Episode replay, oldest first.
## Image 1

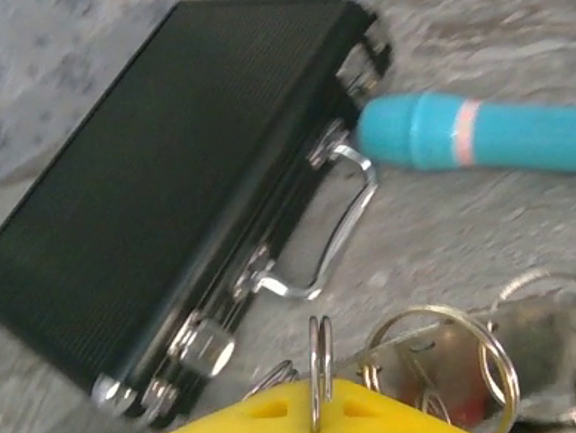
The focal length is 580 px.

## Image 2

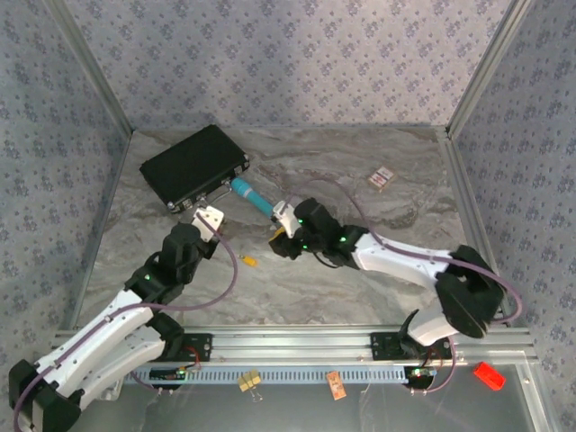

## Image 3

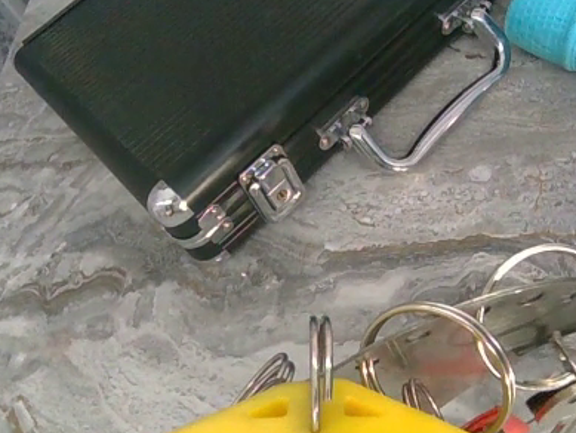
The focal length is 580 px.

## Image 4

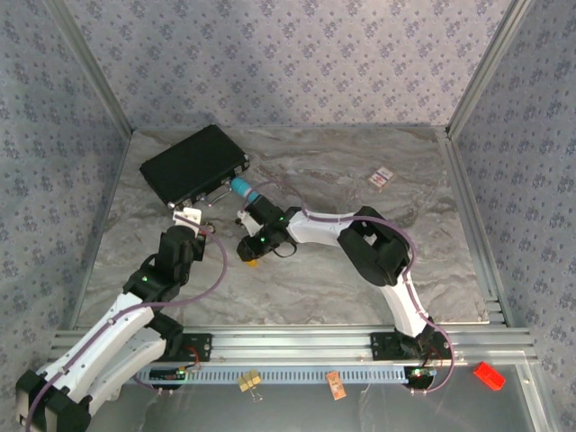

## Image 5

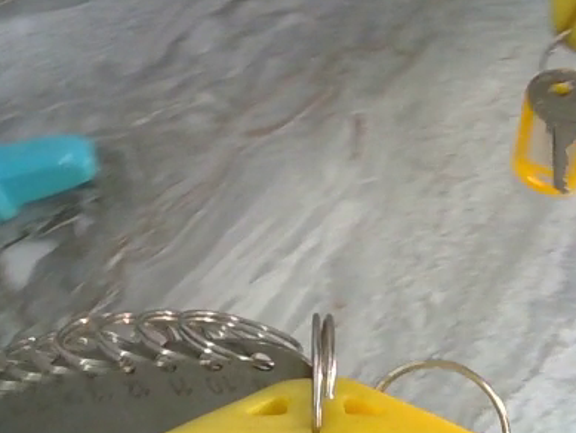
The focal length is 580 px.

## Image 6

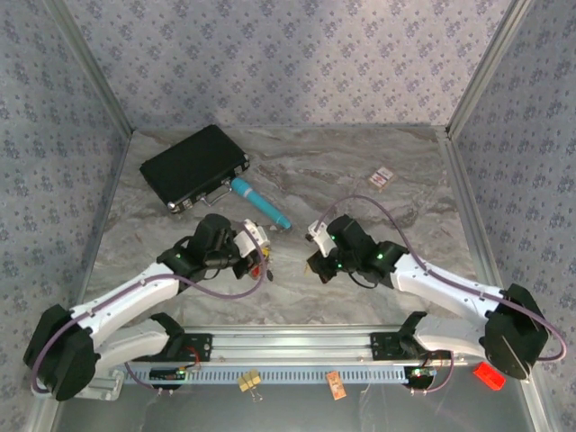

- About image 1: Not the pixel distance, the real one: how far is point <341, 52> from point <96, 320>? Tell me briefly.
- The distance is about 21.6 cm.
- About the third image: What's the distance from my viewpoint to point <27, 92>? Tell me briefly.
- Roughly 46.2 cm from the viewpoint.
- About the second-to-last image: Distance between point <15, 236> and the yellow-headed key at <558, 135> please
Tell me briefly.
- My estimate is 20.8 cm.
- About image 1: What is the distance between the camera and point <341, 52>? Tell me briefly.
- 36.3 cm, roughly.
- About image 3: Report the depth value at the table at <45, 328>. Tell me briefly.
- That's 32.9 cm.
